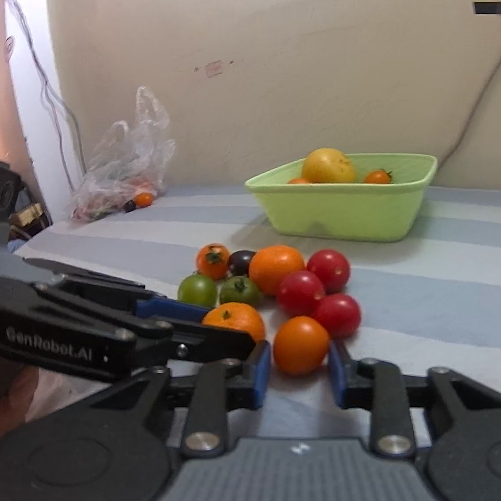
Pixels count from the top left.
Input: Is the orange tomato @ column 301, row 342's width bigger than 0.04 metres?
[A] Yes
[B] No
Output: B
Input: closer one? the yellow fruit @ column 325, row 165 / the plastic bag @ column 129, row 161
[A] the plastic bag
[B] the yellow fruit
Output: B
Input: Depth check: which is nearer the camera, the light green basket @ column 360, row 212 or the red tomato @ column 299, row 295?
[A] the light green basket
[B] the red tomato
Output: B
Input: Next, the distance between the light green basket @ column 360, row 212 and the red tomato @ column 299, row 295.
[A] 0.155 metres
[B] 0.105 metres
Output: B
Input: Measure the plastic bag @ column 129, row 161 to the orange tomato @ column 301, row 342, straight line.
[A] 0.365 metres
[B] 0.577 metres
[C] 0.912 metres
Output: B
